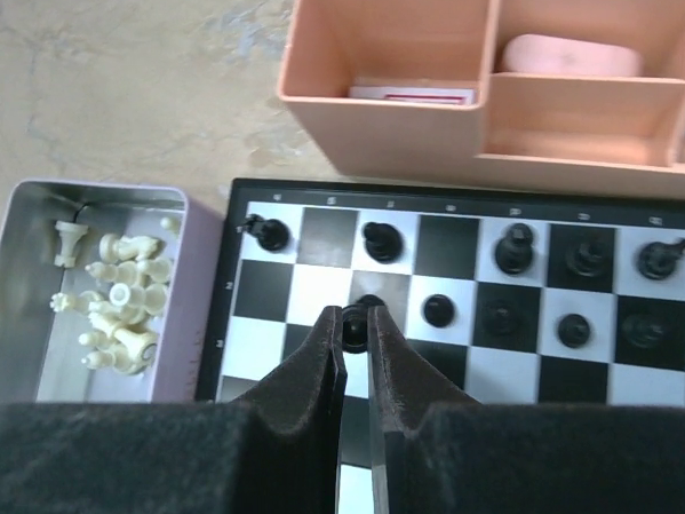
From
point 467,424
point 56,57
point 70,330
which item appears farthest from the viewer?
point 56,57

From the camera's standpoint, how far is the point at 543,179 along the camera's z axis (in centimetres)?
23.3

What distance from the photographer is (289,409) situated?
0.244ft

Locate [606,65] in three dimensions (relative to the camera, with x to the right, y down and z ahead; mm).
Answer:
(117, -84, 215)

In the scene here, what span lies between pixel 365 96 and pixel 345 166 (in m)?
0.04

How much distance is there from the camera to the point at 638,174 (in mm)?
210

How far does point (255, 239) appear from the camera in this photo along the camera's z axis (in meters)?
0.28

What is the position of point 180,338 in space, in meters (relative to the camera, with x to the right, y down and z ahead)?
(-0.082, 0.041, 0.254)

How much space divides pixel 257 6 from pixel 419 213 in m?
0.18

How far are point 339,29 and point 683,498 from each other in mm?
256

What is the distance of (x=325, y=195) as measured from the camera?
270 millimetres

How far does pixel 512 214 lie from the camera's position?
242 millimetres

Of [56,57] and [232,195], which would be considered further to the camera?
[56,57]

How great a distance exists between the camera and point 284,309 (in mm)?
263

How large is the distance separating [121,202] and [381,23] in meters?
0.19

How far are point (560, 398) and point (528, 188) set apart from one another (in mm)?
102

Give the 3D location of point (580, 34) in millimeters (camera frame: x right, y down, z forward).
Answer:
(107, -99, 219)

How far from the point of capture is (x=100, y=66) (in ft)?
1.15

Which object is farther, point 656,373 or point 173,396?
point 173,396

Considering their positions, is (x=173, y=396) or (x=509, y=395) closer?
(x=509, y=395)

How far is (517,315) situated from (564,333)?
2.2cm

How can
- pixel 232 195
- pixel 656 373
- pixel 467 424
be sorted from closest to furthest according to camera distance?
1. pixel 467 424
2. pixel 656 373
3. pixel 232 195

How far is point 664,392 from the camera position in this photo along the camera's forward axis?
20.9 centimetres
